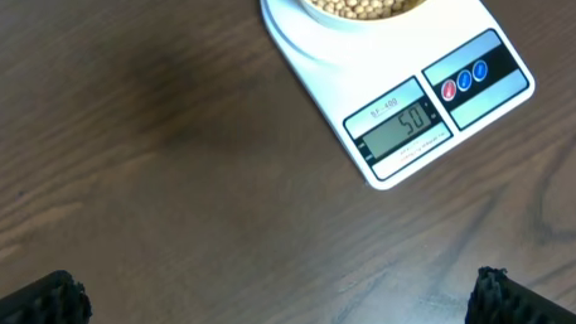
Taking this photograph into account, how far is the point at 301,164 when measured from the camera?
1.073ft

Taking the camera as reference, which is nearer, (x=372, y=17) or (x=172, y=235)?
(x=372, y=17)

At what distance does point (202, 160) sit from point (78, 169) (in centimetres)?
10.3

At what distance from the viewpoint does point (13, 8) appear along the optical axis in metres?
0.357

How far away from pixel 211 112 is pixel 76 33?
5.60 inches

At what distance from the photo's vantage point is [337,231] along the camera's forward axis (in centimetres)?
31.8

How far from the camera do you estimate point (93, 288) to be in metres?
0.316

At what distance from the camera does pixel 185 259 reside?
0.318 meters

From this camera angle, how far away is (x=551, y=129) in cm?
32.6

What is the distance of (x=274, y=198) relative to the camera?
323 millimetres

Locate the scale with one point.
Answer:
[397,86]

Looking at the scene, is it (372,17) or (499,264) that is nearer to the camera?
(372,17)

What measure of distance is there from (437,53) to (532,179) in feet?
0.403

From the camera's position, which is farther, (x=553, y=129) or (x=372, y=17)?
(x=553, y=129)

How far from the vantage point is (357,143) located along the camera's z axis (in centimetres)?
30.9

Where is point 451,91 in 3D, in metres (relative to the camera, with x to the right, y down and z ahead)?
(0.125, -0.054, 0.313)

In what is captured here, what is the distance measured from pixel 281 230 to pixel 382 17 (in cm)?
17.4

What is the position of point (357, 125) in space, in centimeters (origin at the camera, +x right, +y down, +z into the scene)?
(5.2, -2.8, 31.0)
